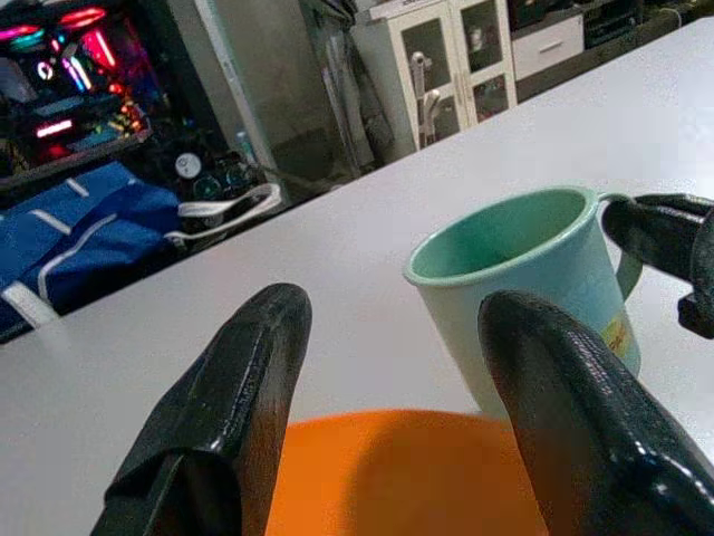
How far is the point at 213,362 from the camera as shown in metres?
0.069

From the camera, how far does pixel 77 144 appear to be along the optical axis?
1.020 metres

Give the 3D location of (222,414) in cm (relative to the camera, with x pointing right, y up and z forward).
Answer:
(-1.9, -2.0, 6.1)

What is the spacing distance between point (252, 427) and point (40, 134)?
3.894 feet

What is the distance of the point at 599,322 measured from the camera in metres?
0.182

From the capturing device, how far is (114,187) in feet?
2.117

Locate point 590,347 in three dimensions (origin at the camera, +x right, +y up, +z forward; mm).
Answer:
(35, -12, 70)

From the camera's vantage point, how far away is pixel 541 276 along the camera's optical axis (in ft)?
0.545

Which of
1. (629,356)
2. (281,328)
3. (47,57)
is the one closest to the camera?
(281,328)

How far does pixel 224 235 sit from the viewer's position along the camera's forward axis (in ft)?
2.224

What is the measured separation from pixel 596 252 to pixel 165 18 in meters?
1.066

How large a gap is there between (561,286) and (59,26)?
113.2 centimetres

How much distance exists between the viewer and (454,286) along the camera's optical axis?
17.0cm

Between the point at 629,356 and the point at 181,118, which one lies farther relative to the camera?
the point at 181,118

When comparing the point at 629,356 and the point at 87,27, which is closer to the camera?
the point at 629,356

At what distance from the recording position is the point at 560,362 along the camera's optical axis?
70mm

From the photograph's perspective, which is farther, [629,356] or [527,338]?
[629,356]

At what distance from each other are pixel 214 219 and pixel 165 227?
73 millimetres

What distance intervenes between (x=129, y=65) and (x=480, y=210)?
3.449 ft

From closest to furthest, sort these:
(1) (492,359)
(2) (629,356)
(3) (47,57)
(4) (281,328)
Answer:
(4) (281,328) → (1) (492,359) → (2) (629,356) → (3) (47,57)

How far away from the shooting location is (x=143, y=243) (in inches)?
24.60

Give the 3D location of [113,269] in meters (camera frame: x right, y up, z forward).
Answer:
(-0.337, -0.002, 0.602)

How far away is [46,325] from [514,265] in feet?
1.840
